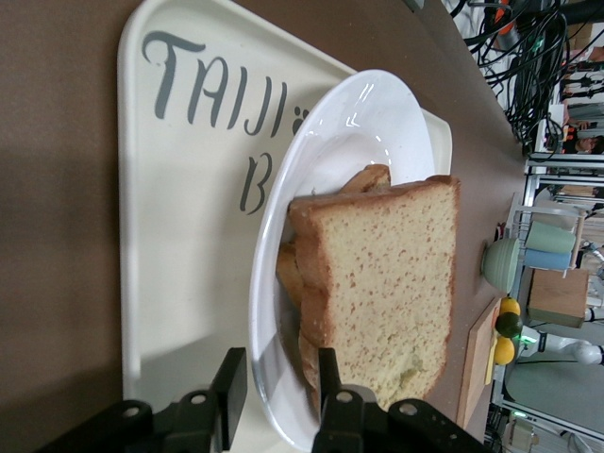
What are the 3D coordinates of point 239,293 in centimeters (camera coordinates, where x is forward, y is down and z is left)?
(18.4, 3.1, 3.3)

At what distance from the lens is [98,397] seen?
13.3 centimetres

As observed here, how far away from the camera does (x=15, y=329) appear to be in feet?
0.357

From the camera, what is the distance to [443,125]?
0.386m

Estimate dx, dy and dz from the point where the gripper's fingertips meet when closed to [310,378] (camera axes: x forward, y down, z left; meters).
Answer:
(0.018, 0.012, -0.013)

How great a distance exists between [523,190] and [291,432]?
1.341 metres

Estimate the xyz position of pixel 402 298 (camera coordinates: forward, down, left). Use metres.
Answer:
(0.201, 0.037, -0.054)

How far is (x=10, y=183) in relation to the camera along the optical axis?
10.4cm

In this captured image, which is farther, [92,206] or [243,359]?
[243,359]

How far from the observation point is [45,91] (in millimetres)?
108

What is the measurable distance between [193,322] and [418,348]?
13.4 centimetres

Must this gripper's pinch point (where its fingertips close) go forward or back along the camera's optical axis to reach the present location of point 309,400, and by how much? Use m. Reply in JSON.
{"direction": "forward", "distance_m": 0.034}

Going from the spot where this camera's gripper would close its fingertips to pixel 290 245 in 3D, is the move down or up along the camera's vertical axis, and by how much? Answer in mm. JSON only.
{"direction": "up", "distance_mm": 54}

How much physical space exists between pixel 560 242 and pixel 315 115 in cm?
105.5

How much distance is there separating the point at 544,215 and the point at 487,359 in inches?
16.66

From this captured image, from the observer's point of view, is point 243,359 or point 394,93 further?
point 394,93

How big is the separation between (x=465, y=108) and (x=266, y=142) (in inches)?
16.17

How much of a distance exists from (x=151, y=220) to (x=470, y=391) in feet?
2.830

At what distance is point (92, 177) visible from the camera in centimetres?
12.2

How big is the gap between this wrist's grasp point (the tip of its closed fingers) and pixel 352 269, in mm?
56

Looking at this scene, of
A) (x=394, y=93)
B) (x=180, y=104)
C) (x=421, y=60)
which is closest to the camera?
(x=180, y=104)

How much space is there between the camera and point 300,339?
0.599ft

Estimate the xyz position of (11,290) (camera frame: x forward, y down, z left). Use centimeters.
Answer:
(10.7, 1.8, 8.7)

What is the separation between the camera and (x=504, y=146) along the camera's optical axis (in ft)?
2.675

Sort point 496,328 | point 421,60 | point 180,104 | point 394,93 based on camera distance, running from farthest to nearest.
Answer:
point 496,328 → point 421,60 → point 394,93 → point 180,104

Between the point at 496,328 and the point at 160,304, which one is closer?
the point at 160,304

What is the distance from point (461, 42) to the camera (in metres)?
0.444
